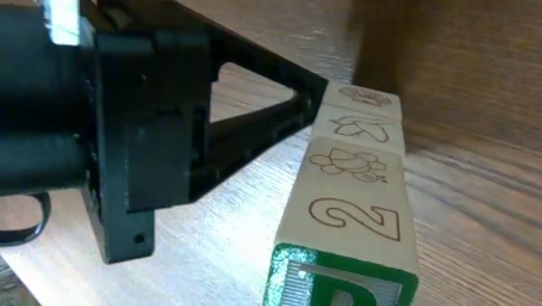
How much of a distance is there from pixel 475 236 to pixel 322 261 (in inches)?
4.42

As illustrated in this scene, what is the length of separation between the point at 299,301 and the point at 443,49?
12.1 cm

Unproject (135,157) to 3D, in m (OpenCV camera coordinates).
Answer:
(-0.035, 0.001, 0.125)

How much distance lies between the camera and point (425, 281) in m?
0.195

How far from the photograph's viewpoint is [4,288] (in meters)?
2.202

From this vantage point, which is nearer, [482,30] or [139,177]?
[139,177]

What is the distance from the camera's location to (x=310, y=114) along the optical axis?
0.195 metres

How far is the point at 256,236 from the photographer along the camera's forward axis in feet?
0.912

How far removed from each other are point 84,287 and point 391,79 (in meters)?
0.450

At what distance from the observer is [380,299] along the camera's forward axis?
89mm

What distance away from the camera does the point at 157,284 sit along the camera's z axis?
1.270 ft

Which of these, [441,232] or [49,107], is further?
[441,232]

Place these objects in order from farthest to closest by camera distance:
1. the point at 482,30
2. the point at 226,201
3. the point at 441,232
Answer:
1. the point at 226,201
2. the point at 441,232
3. the point at 482,30

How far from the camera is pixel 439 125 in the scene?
177 millimetres

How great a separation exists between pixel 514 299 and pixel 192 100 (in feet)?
0.467

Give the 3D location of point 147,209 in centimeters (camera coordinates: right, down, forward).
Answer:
(-3.4, 1.6, 13.3)

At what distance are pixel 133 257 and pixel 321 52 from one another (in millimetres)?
127

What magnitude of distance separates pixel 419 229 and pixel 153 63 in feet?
0.433

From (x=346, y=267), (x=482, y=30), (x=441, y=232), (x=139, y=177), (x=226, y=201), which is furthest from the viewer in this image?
(x=226, y=201)

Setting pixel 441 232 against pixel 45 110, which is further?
pixel 441 232

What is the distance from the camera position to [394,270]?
0.087 meters

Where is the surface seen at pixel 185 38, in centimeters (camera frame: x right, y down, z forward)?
(-2.1, -2.9, 12.2)

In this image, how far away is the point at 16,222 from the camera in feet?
2.156
